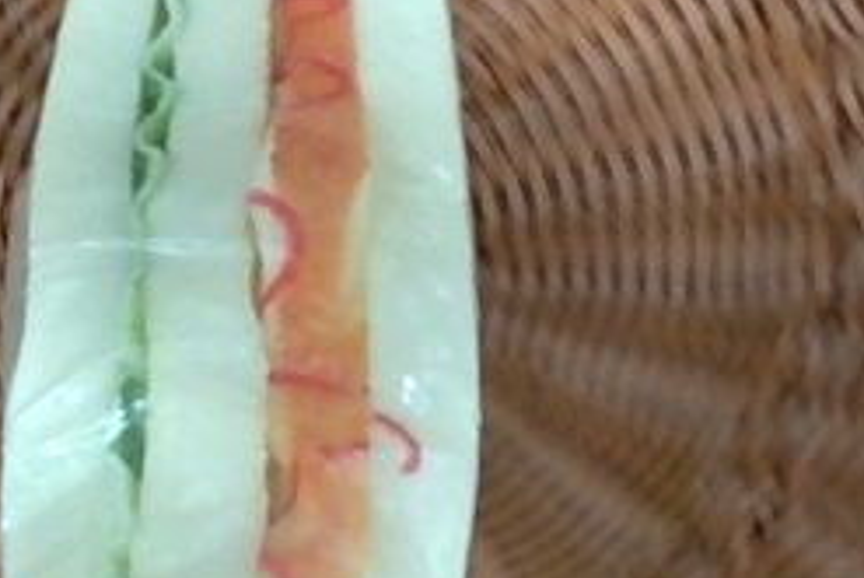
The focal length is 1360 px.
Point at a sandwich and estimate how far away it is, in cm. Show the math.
Pixel: (243, 436)
Edge pixels: (1, 495), (473, 495)
Apparent size = 473 - 1 = 472 px
Physical size ≈ 4.5 cm
Distance from the camera = focal length * physical size / apparent size = 1360 * 4.5 / 472 = 13.0 cm
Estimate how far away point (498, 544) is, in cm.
29.3
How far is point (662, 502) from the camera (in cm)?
28.6
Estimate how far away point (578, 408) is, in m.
0.282
